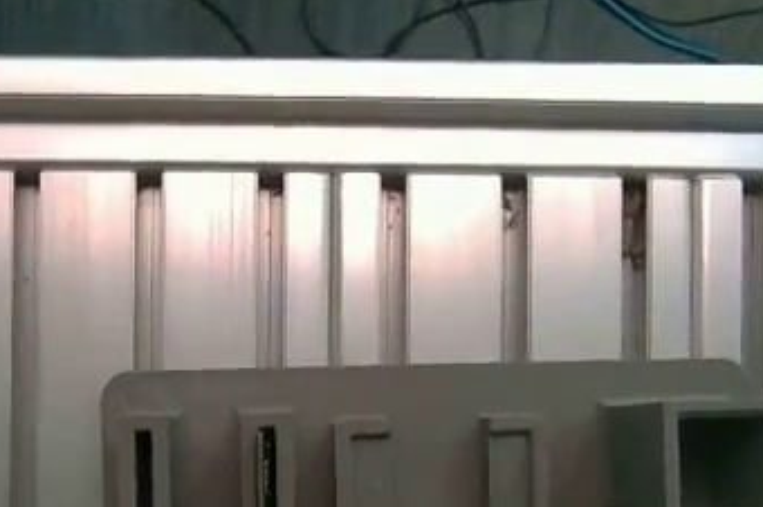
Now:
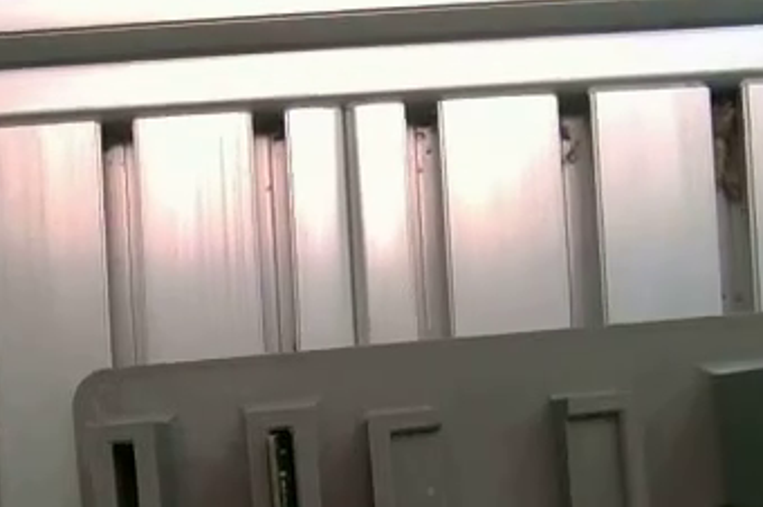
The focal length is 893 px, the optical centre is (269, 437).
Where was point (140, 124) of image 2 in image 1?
[168, 175]
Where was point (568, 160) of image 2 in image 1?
[509, 226]
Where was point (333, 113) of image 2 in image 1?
[323, 177]
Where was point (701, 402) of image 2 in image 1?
[596, 427]
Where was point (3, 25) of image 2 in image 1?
[62, 88]
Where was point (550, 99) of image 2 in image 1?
[496, 179]
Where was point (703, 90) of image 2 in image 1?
[617, 180]
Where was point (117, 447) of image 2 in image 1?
[138, 434]
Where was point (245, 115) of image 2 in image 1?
[253, 174]
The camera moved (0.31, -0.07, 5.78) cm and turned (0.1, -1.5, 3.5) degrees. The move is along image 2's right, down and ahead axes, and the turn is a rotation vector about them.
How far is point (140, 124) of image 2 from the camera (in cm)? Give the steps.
Match in image 1: (168, 175)
Lens distortion: small
Without the rotation = (168, 175) rotated by (-0.1, 1.5, -3.5) degrees = (176, 183)
Parallax in y = 183 − 124 = 59 px
Pixels from centre = 183 − 437 = -254 px
Depth = (focal length × move down − pixels from centre × move ahead) / parallax = (893 × (-0.07) − (-254) × 5.78) / 59 = (-62.51 − (-1468.12)) / 59 = 1405.61 / 59 = 23.8 cm
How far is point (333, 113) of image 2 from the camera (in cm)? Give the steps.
Match in image 1: (323, 177)
Lens distortion: small
Without the rotation = (323, 177) rotated by (-0.1, 1.5, -3.5) degrees = (330, 175)
Parallax in y = 175 − 113 = 62 px
Pixels from centre = 175 − 437 = -262 px
Depth = (focal length × move down − pixels from centre × move ahead) / parallax = (893 × (-0.07) − (-262) × 5.78) / 62 = (-62.51 − (-1514.36)) / 62 = 1451.85 / 62 = 23.4 cm
